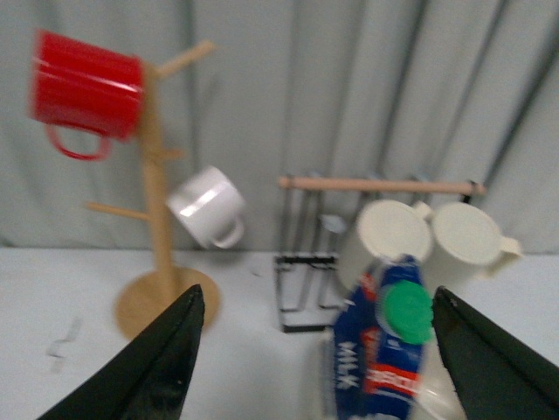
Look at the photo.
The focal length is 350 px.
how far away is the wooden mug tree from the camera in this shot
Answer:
About 34.3 centimeters
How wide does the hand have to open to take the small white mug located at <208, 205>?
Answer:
About 6.9 centimeters
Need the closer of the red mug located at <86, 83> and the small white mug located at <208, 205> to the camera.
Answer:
The red mug
